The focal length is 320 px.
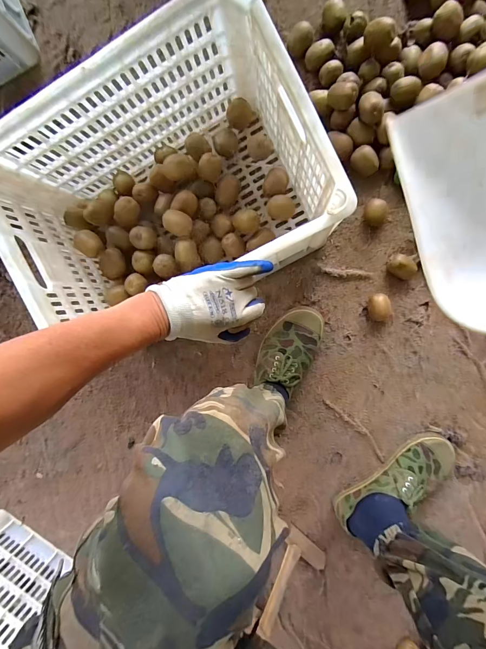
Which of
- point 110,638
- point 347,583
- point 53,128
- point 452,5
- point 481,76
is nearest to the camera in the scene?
point 110,638

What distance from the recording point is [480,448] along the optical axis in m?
0.663

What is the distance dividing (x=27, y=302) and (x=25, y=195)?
0.216m

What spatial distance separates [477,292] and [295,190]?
1.331 ft

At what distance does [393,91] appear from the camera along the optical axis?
0.582 metres

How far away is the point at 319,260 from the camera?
66.2 cm

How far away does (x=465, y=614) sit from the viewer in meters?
0.384

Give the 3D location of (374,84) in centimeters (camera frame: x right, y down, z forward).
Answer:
(24.0, -43.6, 58.1)

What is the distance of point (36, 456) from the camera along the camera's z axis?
776mm

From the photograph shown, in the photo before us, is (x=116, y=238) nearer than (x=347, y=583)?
Yes

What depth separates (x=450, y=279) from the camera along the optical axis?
1.132 ft

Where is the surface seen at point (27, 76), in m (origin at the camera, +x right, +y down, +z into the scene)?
(-0.478, -0.549, 0.707)

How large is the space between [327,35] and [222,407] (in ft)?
2.416

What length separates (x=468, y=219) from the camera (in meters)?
0.352

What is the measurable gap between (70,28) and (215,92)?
0.382 meters

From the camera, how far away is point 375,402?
68.4 cm

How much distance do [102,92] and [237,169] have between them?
27.1 centimetres

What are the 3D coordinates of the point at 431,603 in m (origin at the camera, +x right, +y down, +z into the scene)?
(0.247, 0.365, 0.419)

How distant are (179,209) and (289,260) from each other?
24.4 centimetres

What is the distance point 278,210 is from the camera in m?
0.619

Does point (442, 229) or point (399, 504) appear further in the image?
point (399, 504)

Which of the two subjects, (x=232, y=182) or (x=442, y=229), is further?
(x=232, y=182)

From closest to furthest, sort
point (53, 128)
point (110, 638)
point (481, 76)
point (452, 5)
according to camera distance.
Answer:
point (110, 638) → point (481, 76) → point (53, 128) → point (452, 5)
